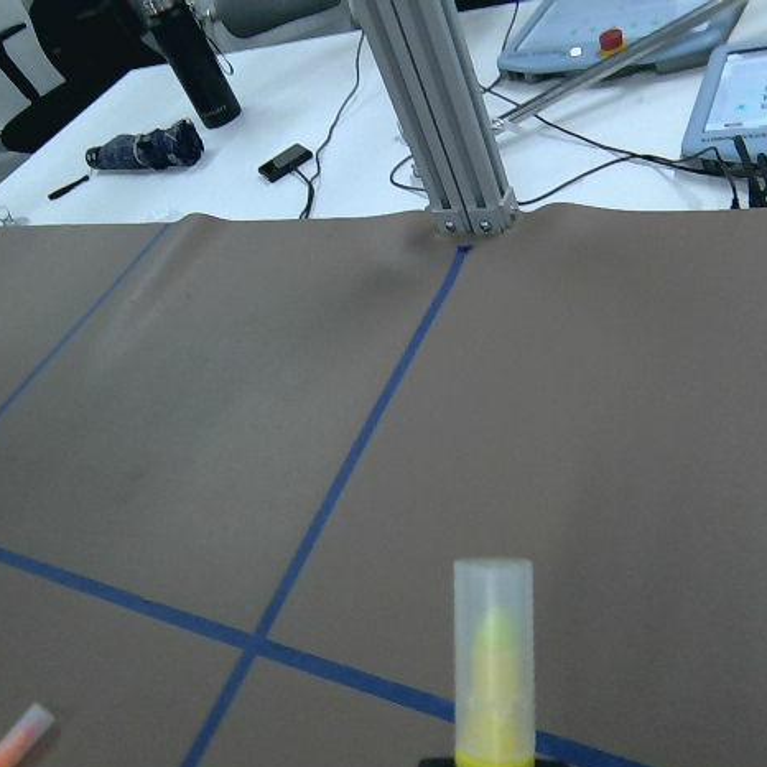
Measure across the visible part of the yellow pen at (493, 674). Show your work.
True size ≈ 1.5 cm
Opposite edges: (456, 674), (532, 674)
Apparent size = 532 - 456 = 76 px
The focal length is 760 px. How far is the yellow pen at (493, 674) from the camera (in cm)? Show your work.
Distance from the camera = focal length * true size / apparent size = 760 * 1.5 / 76 = 15.0 cm
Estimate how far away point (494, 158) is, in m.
0.603
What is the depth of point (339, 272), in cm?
67.6
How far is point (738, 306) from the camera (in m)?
0.495
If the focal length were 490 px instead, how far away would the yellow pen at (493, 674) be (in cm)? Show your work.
Distance from the camera = focal length * true size / apparent size = 490 * 1.5 / 76 = 9.7 cm
